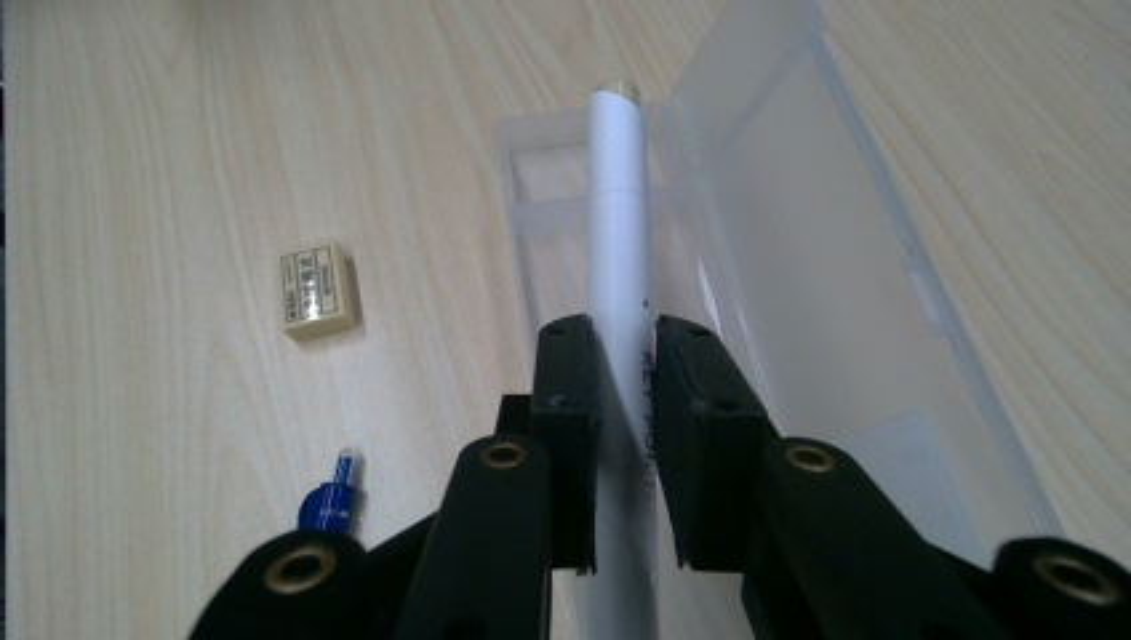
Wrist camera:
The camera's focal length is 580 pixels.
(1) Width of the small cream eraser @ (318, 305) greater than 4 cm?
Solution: No
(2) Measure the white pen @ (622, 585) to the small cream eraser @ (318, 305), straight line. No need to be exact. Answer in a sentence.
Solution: Between the white pen @ (622, 585) and the small cream eraser @ (318, 305), the distance is 16 cm.
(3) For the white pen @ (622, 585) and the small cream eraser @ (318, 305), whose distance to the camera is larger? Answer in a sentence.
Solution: Comparing the small cream eraser @ (318, 305) and the white pen @ (622, 585), the more distant object is the small cream eraser.
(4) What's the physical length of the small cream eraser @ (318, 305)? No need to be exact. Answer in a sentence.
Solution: From one end to the other, the small cream eraser @ (318, 305) is roughly 3 cm.
